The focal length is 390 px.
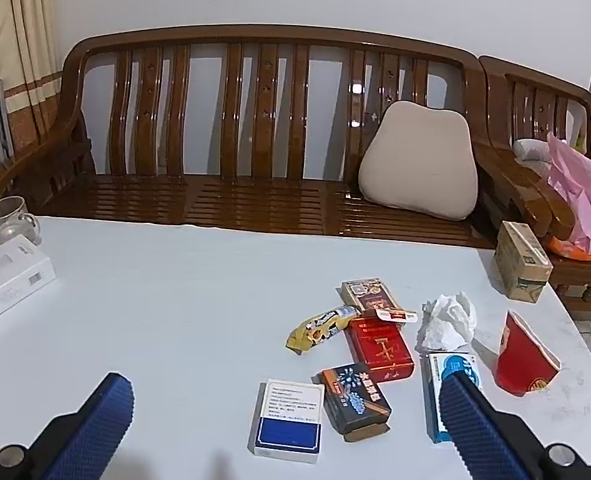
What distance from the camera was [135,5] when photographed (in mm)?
1231

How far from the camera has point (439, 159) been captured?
123.0 centimetres

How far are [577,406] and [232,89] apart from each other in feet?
4.666

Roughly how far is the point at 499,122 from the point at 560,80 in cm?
48.8

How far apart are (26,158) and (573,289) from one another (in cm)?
197.8

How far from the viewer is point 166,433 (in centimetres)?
33.5

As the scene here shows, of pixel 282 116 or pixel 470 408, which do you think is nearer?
pixel 470 408

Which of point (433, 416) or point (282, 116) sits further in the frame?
point (282, 116)

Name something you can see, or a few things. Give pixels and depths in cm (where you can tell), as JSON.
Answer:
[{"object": "blue-bottomed white box", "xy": [289, 411], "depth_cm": 34.8}, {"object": "wooden bench", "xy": [263, 148], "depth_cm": 139.3}, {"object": "white table", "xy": [138, 309], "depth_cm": 48.6}, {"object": "glass mug", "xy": [7, 220]}]

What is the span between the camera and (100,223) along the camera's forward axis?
67.3 cm

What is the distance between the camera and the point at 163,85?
4.571ft

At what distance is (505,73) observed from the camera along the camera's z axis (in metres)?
1.276

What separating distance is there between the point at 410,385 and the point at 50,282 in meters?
0.540

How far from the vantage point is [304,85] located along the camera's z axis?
4.474 ft

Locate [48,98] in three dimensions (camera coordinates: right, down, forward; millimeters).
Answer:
(-961, -578, 1205)

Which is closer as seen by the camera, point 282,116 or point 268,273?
point 268,273

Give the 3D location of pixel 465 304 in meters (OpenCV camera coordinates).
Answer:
(0.237, 0.087, 0.491)

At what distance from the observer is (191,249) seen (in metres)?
0.613
